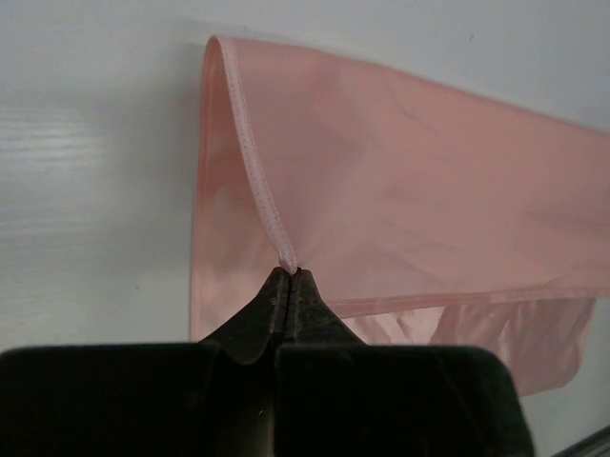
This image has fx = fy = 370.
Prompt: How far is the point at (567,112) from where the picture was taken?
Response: Approximately 359 mm.

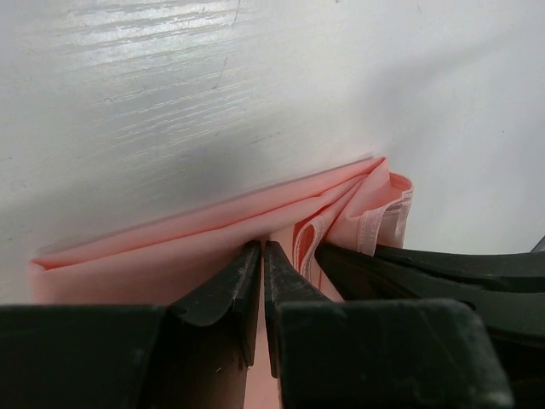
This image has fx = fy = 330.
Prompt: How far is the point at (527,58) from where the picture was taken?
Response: Approximately 278 mm.

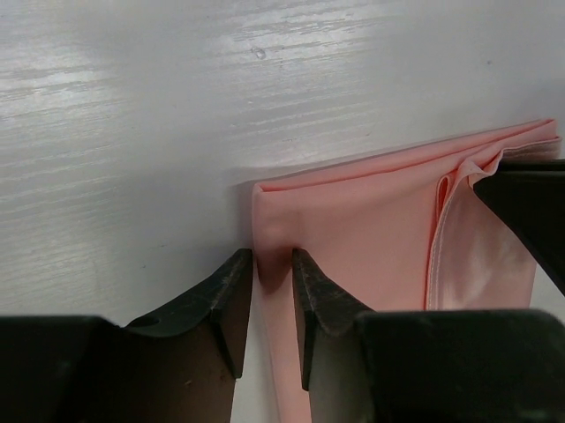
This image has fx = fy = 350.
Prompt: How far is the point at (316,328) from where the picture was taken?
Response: Approximately 65 mm.

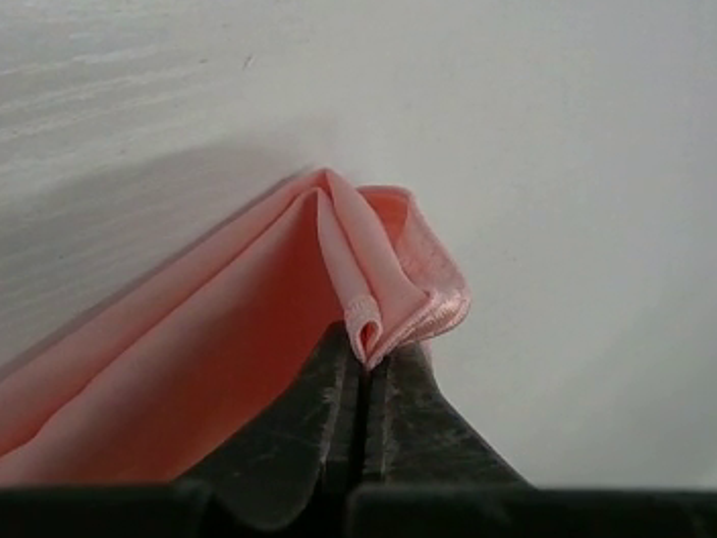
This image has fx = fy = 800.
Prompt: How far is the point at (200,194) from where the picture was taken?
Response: Approximately 155 mm.

